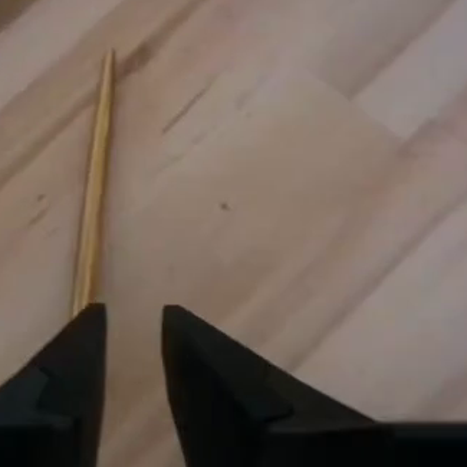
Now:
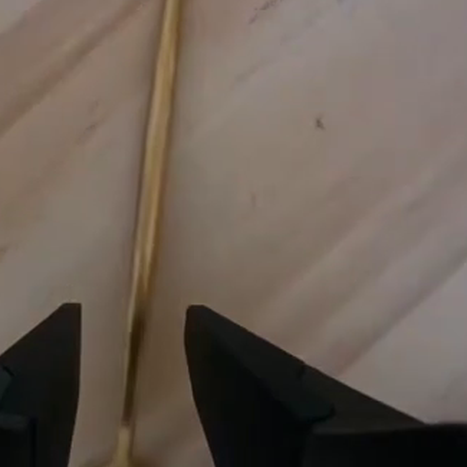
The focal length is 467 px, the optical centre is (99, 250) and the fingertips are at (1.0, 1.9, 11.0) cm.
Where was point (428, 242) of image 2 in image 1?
[316, 302]
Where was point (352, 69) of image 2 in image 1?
[249, 164]
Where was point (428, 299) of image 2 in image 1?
[318, 350]
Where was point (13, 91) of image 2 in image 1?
out of view
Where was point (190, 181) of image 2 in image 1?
[119, 258]
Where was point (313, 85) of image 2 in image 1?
[218, 177]
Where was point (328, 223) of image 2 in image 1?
[234, 288]
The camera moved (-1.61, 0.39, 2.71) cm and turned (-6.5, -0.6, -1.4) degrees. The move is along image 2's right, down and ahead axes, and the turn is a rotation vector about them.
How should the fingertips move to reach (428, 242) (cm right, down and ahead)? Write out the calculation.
Same point in image 1: (316, 302)
Lens distortion: small
Without the rotation = (316, 302) rotated by (6.5, 0.6, 1.4) degrees = (320, 254)
Disparity in x = 320 - 428 = -108 px
Pixels from centre = 320 - 99 = 221 px
Depth = (focal length · move right - pixels from centre · move ahead) / disparity = (467 · (-1.61) - 221 · 2.71) / (-108) = (-751.87 - 598.91) / (-108) = -1350.78 / (-108) = 12.5 cm
Right of the camera = (x - centre x) · depth / focal length = (428 - 99) · 12.5 / 467 = 8.8 cm
Down from the camera = (y - centre y) · depth / focal length = (242 - 250) · 12.5 / 467 = -0.2 cm
From the fingertips = (right, down, depth) - fingertips = (8.8, -0.2, 12.5) - (1.0, 1.9, 11.0) = (7.8, -2.1, 1.5) cm
Between the fingers? no
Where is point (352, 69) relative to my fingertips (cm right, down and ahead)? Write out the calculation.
Same point in image 1: (249, 164)
Lens distortion: small
Without the rotation = (249, 164) rotated by (6.5, 0.6, 1.4) degrees = (261, 111)
Disparity in x = 261 - 352 = -91 px
Pixels from centre = 261 - 99 = 162 px
Depth = (focal length · move right - pixels from centre · move ahead) / disparity = (467 · (-1.61) - 162 · 2.71) / (-91) = (-751.87 - 439.02) / (-91) = -1190.89 / (-91) = 13.1 cm
Right of the camera = (x - centre x) · depth / focal length = (352 - 99) · 13.1 / 467 = 7.1 cm
Down from the camera = (y - centre y) · depth / focal length = (69 - 250) · 13.1 / 467 = -5.1 cm
From the fingertips = (right, down, depth) - fingertips = (7.1, -5.1, 13.1) - (1.0, 1.9, 11.0) = (6.1, -7.0, 2.1) cm
Between the fingers? no
